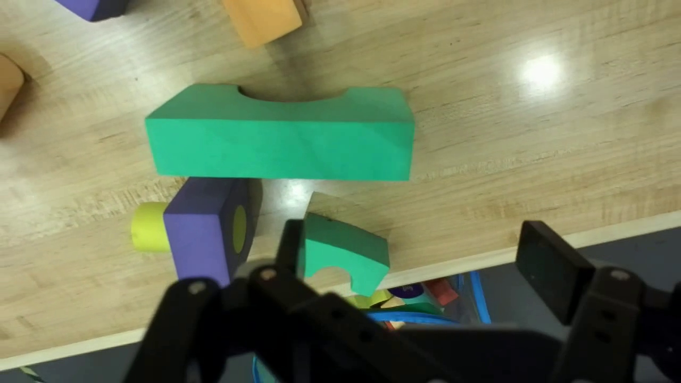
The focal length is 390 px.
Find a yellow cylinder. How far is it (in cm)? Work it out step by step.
Pixel: (151, 226)
Endpoints: (149, 202), (150, 252)
Size in the image = √((150 - 149)² + (252 - 202)²) = 50 px
Real size ≈ 3.8 cm
Depth = focal length · real size / size in the image = 390 · 3.8 / 50 = 29.6 cm
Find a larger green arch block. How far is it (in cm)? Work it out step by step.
Pixel: (282, 149)
Endpoints: (145, 129), (413, 134)
Size in the image = √((413 - 145)² + (134 - 129)²) = 268 px
Real size ≈ 15.2 cm
Depth = focal length · real size / size in the image = 390 · 15.2 / 268 = 22.1 cm
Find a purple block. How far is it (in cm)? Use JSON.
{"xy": [202, 234], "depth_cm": 25.8}
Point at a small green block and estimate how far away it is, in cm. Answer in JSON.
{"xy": [345, 247], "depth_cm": 32.5}
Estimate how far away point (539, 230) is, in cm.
14.5
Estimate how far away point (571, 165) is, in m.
0.312
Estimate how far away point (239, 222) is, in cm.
30.0
